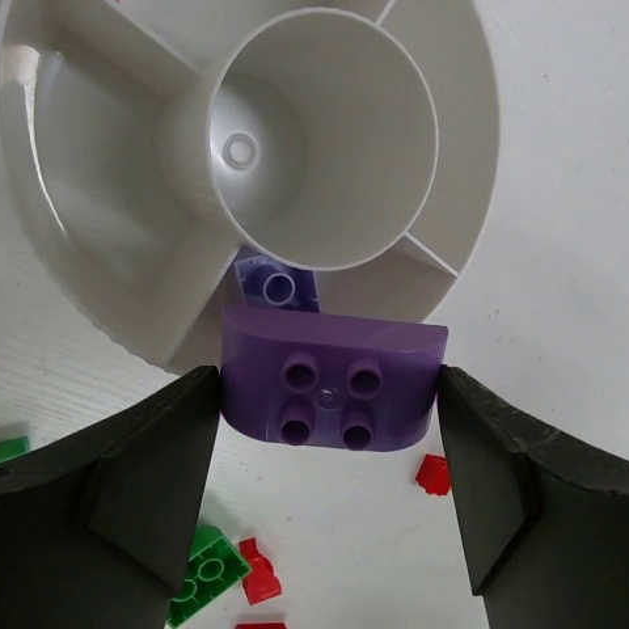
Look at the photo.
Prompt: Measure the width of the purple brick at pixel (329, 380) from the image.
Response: Around 1.4 inches

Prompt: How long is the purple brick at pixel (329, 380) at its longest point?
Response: Around 2.3 inches

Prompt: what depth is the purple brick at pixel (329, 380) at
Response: Around 5.2 inches

